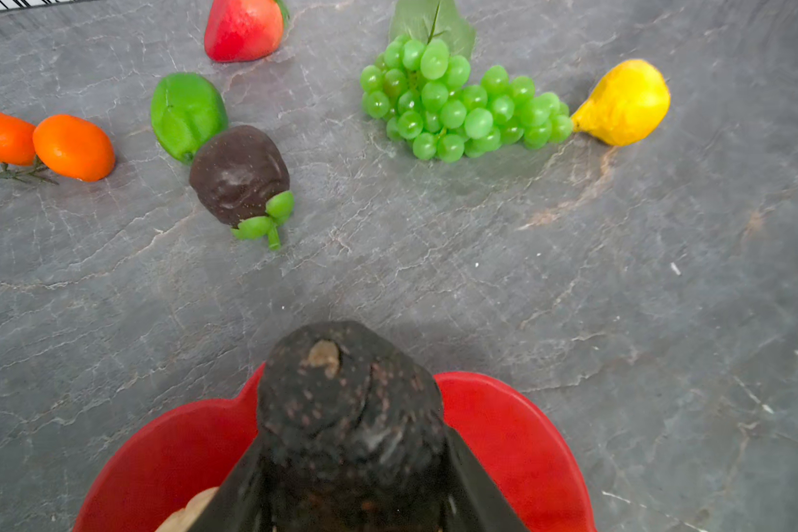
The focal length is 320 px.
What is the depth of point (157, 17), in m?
0.319
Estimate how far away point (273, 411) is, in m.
0.071
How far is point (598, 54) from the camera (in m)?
0.316
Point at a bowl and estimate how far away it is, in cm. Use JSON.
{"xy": [176, 459], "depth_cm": 14.8}
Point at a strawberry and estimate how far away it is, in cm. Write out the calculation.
Pixel: (247, 18)
Edges: (210, 11), (287, 11)
Span in pixels = 287 − 210 = 77 px
True span ≈ 6.4 cm
Distance from the camera = focal length × true span ÷ span in pixels = 320 × 6.4 ÷ 77 = 26.6 cm
